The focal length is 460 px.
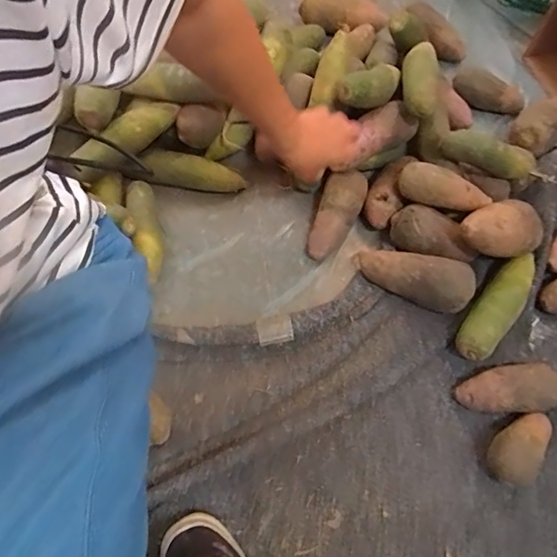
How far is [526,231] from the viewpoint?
667mm

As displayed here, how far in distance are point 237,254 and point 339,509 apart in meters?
0.391

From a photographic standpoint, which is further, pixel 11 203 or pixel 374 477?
pixel 374 477

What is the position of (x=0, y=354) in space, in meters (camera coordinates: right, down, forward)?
(-0.158, 0.043, 0.263)

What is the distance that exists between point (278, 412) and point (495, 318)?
1.067 ft

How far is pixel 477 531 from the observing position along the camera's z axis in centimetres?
57.8

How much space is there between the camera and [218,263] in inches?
28.60

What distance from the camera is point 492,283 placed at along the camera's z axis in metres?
0.677

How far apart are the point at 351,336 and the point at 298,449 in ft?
0.565

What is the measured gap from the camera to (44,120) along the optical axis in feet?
0.710

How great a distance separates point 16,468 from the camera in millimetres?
219

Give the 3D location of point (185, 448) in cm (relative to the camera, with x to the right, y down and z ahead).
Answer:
(-12.1, 22.1, 60.1)

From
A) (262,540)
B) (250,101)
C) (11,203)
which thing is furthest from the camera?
(262,540)

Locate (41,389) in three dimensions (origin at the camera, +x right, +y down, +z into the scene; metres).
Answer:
(-0.130, 0.061, 0.254)

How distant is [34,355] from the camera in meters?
0.267

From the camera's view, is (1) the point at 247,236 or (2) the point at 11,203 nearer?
(2) the point at 11,203

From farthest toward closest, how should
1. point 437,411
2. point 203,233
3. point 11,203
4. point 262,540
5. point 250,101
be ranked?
point 203,233 → point 437,411 → point 262,540 → point 250,101 → point 11,203

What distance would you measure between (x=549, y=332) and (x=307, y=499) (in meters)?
0.433

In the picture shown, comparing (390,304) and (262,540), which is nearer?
(262,540)

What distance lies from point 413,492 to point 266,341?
27.5 centimetres

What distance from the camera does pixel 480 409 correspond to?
0.640 metres

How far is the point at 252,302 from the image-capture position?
27.60 inches

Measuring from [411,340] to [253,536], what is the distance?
13.35 inches
